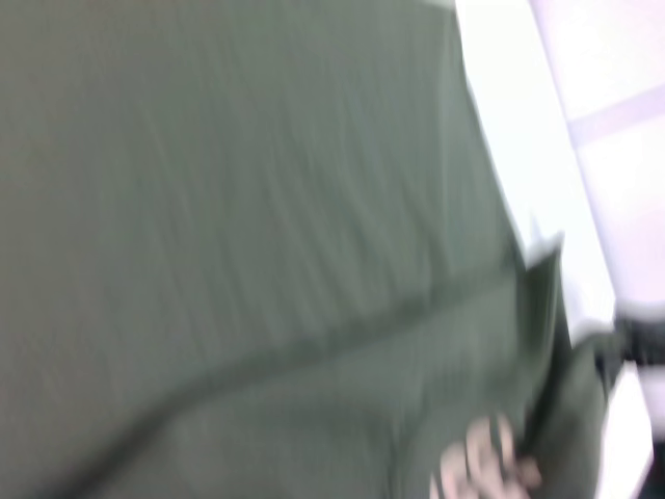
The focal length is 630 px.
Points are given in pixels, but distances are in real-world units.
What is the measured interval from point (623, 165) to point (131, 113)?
0.75 m

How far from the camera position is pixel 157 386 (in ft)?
0.72

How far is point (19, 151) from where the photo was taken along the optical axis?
204 mm

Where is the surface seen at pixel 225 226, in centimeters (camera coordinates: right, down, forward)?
(-4.3, -1.2, 27.1)

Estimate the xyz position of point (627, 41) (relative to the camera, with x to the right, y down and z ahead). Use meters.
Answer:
(0.384, -0.272, 0.814)

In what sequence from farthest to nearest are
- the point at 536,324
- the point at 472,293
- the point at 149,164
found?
the point at 536,324 > the point at 472,293 > the point at 149,164

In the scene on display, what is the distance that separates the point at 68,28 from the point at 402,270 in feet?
0.75

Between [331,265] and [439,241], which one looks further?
[439,241]

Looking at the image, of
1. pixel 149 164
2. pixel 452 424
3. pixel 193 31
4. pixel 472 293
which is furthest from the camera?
pixel 472 293

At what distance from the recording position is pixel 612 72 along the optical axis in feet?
2.72

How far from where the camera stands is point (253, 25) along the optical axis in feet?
1.07

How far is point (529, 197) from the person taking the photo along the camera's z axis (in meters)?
0.66

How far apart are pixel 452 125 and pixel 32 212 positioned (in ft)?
1.28

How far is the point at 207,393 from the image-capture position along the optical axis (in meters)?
0.24

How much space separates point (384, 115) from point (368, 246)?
4.38 inches

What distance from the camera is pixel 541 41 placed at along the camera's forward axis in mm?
876

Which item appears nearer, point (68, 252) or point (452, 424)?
point (68, 252)

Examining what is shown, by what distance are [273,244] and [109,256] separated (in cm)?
8.9

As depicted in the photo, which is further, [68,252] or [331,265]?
[331,265]

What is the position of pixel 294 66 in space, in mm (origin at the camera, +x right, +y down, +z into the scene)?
(-17, -104, 350)

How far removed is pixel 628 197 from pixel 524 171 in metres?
0.25

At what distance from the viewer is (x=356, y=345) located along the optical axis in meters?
0.33

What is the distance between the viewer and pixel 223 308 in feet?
0.84
